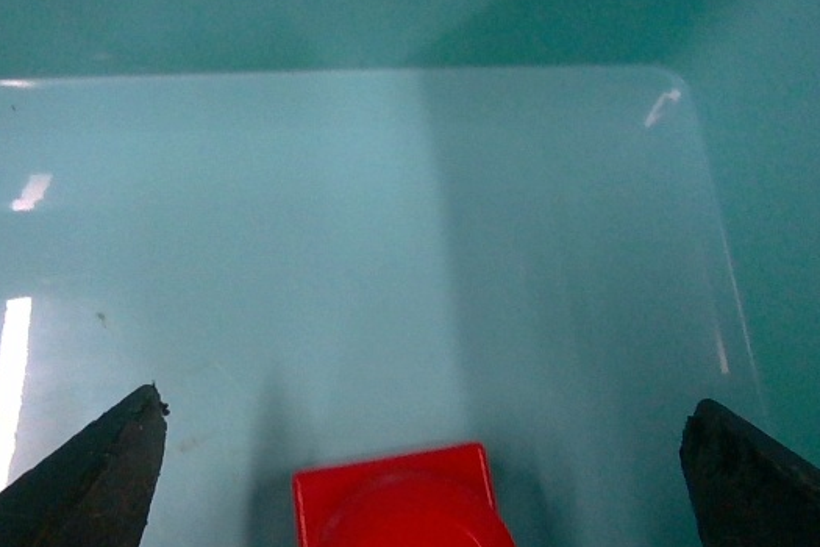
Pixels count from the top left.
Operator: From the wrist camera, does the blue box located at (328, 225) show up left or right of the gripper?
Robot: left
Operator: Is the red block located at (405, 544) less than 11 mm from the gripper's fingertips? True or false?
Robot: false
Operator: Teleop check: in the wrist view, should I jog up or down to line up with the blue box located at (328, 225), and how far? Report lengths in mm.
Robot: 7 mm up
